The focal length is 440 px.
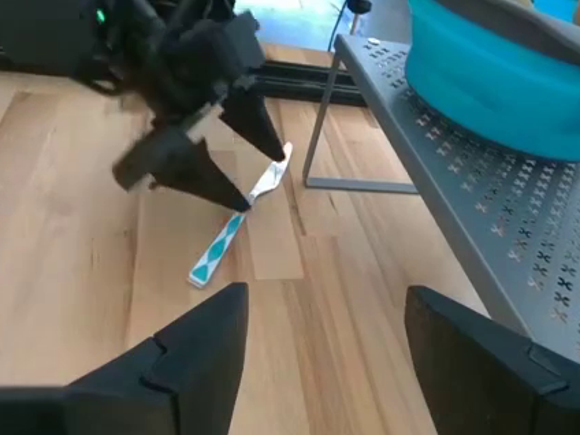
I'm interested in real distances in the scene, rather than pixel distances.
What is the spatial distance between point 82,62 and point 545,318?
0.283 meters

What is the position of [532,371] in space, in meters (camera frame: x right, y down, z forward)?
(0.035, 0.022, 0.063)

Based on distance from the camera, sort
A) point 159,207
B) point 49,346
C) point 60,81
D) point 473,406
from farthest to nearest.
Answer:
1. point 60,81
2. point 159,207
3. point 49,346
4. point 473,406

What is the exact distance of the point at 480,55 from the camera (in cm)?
22.1

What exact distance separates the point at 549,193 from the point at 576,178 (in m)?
0.036

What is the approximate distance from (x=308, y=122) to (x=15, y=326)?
0.389 meters

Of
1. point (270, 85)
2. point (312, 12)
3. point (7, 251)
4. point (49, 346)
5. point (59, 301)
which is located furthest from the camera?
point (312, 12)

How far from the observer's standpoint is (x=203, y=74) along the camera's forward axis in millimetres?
325

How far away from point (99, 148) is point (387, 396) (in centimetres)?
34.7

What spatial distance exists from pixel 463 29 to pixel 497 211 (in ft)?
0.304

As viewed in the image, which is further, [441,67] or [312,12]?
[312,12]

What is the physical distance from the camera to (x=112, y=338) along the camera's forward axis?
293 mm

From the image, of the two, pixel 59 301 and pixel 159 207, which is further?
pixel 159 207

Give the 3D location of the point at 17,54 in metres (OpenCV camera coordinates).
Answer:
(-0.162, -0.097, 0.265)

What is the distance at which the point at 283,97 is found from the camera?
0.594 metres

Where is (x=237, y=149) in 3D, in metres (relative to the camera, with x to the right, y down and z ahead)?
(-0.057, -0.073, 0.485)

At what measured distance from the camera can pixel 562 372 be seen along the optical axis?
0.063m

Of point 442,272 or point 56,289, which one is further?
point 442,272

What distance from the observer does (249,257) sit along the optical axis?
0.371 meters

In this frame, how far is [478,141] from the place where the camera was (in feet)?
0.874

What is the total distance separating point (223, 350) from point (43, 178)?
37.8 centimetres

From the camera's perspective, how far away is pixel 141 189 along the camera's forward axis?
1.334ft

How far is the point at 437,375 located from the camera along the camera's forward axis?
3.44 inches
